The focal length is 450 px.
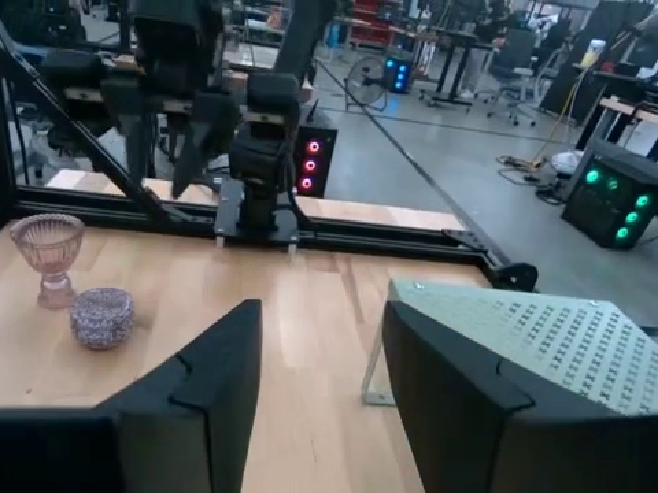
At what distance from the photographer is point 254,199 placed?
2.096 feet

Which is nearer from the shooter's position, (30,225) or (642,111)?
(30,225)

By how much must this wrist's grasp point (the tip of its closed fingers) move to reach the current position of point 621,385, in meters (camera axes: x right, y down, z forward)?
(0.213, 0.084, 0.235)

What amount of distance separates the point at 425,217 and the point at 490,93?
582.2cm

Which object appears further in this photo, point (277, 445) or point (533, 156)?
point (533, 156)

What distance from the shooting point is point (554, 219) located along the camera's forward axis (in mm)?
3405

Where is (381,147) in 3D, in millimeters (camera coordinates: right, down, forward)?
(470, -909, 4118)

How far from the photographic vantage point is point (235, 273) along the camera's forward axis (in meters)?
0.59

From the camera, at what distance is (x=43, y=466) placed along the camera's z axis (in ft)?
0.10

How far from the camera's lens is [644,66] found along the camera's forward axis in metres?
3.99

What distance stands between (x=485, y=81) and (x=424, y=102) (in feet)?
3.19

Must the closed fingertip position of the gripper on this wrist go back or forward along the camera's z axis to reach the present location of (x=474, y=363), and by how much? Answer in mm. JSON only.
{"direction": "back", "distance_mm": 35}

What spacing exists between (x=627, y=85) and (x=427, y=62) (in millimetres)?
2353

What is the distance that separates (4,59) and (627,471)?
647mm

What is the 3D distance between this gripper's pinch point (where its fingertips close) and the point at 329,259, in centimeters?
56.6

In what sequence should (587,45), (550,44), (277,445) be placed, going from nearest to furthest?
1. (277,445)
2. (587,45)
3. (550,44)

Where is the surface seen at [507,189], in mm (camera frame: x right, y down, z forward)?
(1458, -469, 3797)

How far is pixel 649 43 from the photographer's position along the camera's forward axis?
3.98 meters

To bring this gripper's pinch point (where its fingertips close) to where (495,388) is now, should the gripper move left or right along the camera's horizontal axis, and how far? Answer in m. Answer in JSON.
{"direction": "right", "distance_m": 0.024}

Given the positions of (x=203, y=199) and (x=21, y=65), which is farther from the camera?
(x=203, y=199)

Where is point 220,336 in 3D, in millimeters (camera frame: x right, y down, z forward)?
(-20, 17, 80)

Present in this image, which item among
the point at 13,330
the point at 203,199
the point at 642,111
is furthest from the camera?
the point at 642,111

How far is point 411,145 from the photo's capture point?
4.39m

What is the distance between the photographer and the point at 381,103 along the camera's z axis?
5.46 metres

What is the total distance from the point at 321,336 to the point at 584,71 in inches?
183.84

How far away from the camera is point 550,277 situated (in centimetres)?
258.9

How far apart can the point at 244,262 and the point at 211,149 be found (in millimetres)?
300
